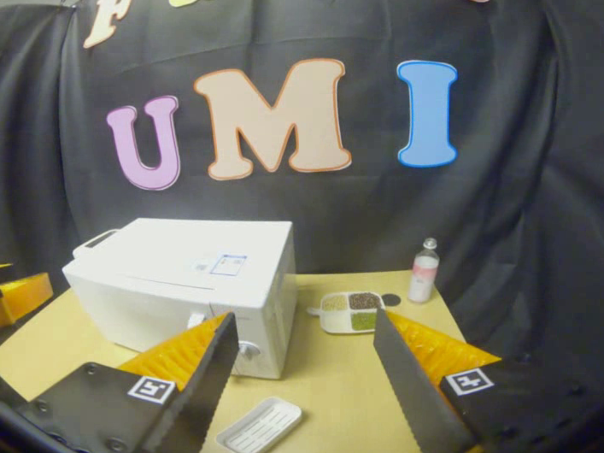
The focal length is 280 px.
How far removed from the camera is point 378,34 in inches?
18.76

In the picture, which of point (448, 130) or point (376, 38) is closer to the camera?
point (376, 38)

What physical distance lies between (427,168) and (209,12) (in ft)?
2.460

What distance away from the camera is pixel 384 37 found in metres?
0.479

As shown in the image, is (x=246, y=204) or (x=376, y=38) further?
(x=246, y=204)

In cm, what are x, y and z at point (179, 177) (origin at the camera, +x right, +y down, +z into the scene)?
(-33.6, -14.8, 68.8)

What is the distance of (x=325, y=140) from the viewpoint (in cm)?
61.4

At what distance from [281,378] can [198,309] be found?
24.9 centimetres

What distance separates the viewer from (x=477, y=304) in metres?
0.781

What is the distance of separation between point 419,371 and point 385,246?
26.58 inches

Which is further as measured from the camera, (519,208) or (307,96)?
(519,208)

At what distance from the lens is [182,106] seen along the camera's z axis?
0.597 meters

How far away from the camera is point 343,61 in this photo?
52.1cm

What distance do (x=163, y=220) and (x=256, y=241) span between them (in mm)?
279

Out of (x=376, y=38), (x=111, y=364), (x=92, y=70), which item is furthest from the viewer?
(x=92, y=70)

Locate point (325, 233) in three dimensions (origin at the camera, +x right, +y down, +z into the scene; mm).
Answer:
(61, 23, 727)

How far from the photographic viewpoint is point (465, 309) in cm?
80.1

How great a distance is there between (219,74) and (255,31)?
0.158m

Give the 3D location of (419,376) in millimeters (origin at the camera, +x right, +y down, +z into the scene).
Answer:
(43, 64, 80)

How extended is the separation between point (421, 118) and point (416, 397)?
2.164 ft

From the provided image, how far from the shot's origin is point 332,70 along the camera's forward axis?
0.533 metres

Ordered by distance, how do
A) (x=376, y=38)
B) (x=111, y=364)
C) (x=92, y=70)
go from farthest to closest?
(x=92, y=70) > (x=376, y=38) > (x=111, y=364)

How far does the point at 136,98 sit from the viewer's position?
1.927 feet
